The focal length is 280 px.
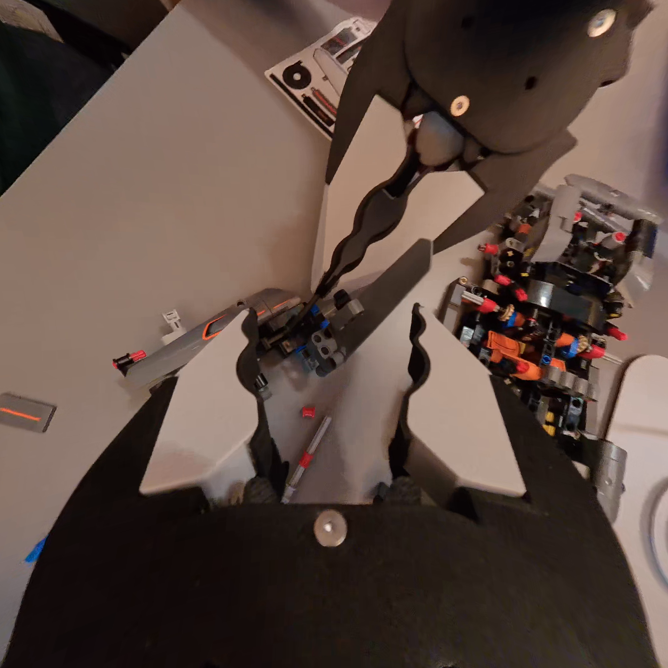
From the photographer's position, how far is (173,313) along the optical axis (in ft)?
0.578

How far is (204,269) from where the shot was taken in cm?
20.0

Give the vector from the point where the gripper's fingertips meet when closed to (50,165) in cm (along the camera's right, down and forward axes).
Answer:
(-20.4, -10.6, 4.9)

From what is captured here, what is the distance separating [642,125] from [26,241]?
51.9 centimetres

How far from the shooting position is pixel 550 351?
0.176 m

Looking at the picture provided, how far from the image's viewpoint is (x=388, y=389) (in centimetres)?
19.8

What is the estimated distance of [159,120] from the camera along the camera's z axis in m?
0.216

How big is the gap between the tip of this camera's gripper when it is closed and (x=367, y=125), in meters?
0.084

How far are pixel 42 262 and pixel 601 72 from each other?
0.305 meters

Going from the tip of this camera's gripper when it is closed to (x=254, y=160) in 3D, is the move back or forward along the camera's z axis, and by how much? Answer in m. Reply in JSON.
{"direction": "forward", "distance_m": 0.066}

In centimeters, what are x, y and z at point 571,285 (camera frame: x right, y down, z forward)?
(15.2, -3.1, 18.0)

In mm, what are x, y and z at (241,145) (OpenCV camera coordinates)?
(-73, -147, 219)

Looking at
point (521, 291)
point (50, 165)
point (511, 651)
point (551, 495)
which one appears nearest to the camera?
point (511, 651)

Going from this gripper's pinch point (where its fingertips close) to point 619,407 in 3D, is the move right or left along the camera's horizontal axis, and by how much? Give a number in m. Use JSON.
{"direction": "right", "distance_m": 0.211}

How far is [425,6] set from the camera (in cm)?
9.9

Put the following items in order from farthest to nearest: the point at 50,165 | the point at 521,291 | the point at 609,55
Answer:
1. the point at 50,165
2. the point at 521,291
3. the point at 609,55

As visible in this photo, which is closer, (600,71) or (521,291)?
(600,71)

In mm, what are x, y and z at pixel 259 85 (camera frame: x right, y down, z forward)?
(-62, -204, 230)

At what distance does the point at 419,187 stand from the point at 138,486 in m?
0.146

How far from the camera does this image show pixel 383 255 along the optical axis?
14.9 cm

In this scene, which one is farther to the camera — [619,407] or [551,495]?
[619,407]

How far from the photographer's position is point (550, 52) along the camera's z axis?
9.5cm

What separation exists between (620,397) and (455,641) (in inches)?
10.26

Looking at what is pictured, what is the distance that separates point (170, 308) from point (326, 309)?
0.116 metres

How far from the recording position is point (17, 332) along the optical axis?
0.591ft

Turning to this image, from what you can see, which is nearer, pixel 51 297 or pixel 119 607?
pixel 119 607

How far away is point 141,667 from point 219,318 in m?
0.149
